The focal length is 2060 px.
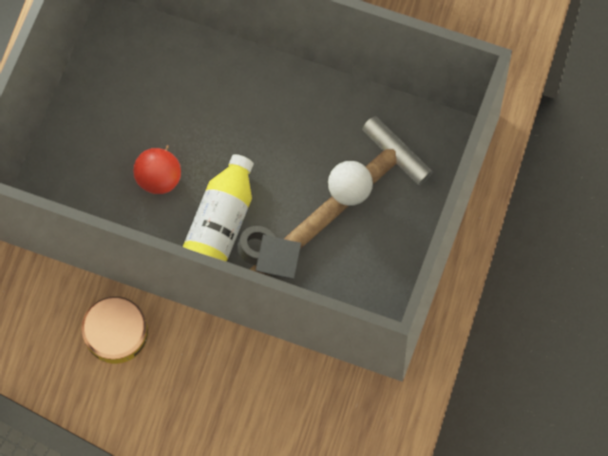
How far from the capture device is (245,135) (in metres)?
2.810

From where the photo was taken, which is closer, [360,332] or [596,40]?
[360,332]

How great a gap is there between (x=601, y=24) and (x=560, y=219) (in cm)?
37.0

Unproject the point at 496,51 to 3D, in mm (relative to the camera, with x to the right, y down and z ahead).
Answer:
(244, -223, 2608)

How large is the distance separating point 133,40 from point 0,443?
0.594 m

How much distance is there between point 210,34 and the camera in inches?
112.60

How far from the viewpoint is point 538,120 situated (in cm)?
352.4

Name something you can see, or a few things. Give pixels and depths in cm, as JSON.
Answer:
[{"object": "can", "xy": [115, 330], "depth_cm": 268.9}]

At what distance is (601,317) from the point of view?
340.7 centimetres

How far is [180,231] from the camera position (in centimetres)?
276.6

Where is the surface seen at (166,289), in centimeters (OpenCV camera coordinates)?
(-18.0, 8.0, 269.3)

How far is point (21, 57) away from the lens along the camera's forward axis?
8.631ft

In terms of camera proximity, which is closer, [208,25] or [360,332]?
[360,332]

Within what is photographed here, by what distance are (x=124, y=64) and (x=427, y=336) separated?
0.569 meters

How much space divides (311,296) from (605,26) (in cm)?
126.7

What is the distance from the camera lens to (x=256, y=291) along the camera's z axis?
2.547 meters

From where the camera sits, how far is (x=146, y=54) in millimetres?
2852

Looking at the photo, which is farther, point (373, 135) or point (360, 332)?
point (373, 135)
